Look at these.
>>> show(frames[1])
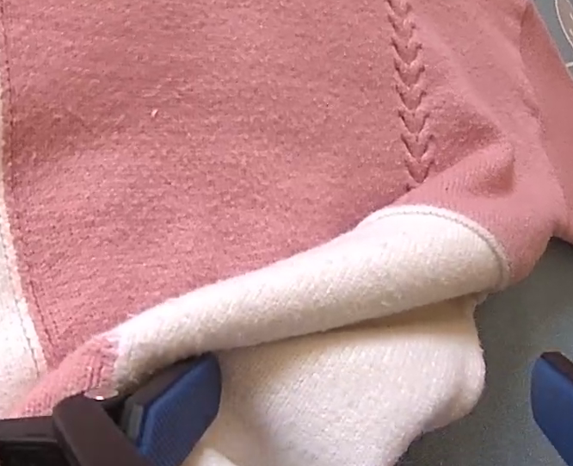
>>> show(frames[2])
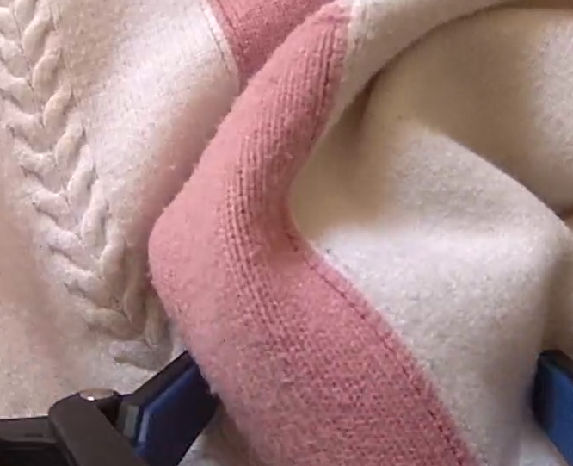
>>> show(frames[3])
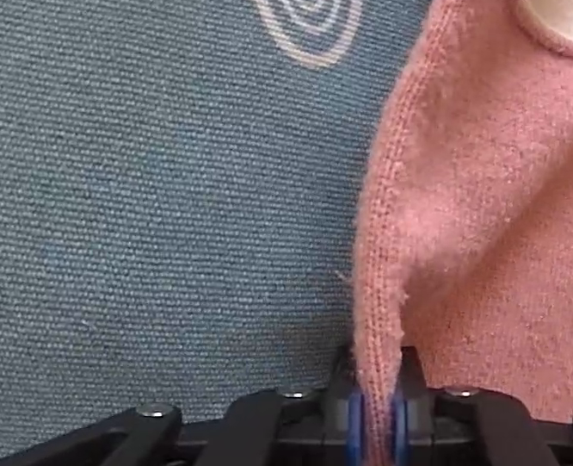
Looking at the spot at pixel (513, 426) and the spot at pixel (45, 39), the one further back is the spot at pixel (45, 39).
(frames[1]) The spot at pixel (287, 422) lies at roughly 159 mm from the camera.
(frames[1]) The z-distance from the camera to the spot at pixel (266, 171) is 207 mm.
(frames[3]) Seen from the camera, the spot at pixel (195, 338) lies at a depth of 144 mm.
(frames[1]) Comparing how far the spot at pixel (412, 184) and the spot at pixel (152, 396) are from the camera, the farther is the spot at pixel (412, 184).
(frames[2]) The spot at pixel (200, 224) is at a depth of 124 mm.
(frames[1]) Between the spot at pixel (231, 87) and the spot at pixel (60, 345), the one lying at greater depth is the spot at pixel (231, 87).
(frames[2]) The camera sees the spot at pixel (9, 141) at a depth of 160 mm.
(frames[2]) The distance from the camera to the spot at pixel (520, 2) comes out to 153 mm.
